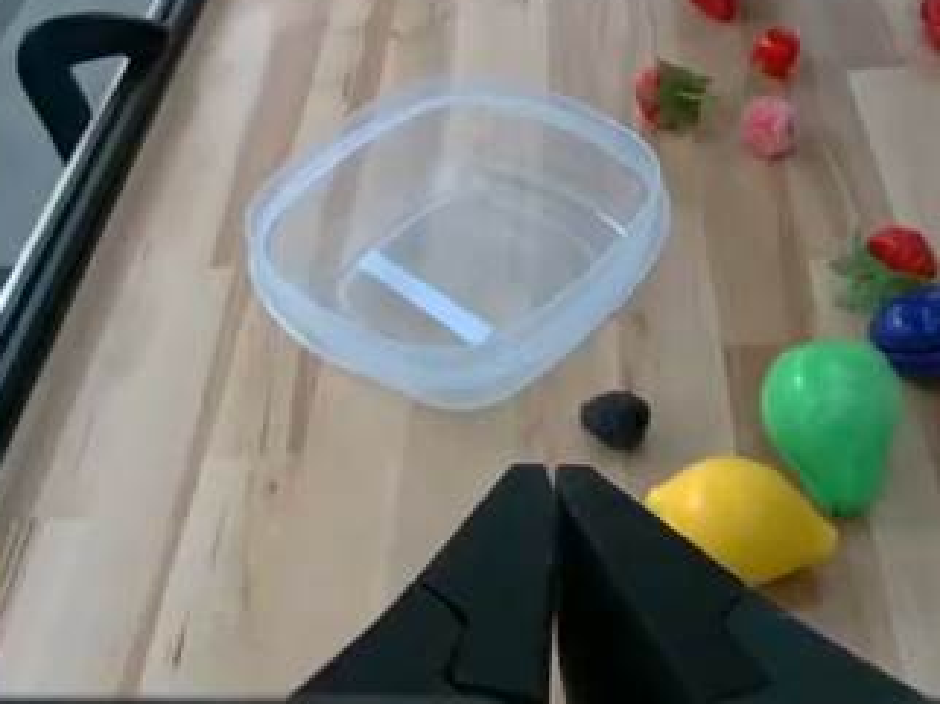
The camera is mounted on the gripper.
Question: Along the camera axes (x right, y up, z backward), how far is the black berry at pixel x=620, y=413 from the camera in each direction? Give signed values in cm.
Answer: 5.6, -2.5, -38.1

